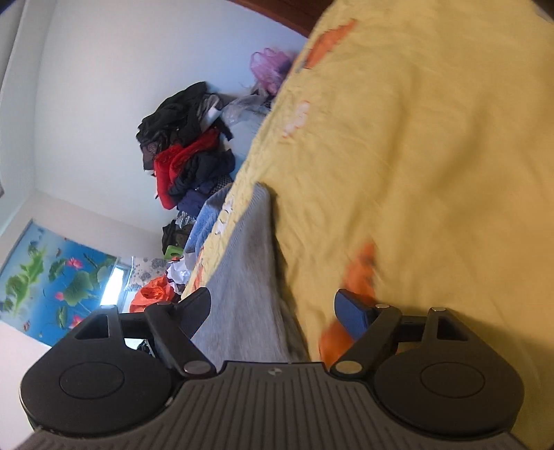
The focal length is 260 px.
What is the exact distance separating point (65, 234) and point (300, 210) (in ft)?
10.248

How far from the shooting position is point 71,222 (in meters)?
2.382

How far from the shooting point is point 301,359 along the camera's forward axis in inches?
6.56

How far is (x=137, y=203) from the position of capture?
2653 millimetres

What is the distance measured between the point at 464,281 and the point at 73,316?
2.719 m

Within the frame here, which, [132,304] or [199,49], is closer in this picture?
[132,304]

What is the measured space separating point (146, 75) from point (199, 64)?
0.481m

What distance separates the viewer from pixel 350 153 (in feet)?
0.633

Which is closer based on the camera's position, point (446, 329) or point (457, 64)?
point (446, 329)

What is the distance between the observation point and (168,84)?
1816 millimetres

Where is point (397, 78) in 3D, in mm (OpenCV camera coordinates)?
(95, -118, 155)

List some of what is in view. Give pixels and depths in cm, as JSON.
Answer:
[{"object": "sheet", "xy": [416, 156], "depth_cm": 12.7}]

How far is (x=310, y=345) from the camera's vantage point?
166 mm

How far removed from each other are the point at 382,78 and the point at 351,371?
0.702 ft

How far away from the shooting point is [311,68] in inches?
13.89

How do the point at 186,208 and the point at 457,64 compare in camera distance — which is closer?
the point at 457,64

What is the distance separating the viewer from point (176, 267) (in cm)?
93.5

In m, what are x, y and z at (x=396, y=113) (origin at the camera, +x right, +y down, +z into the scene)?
(0.085, -0.082, 0.151)
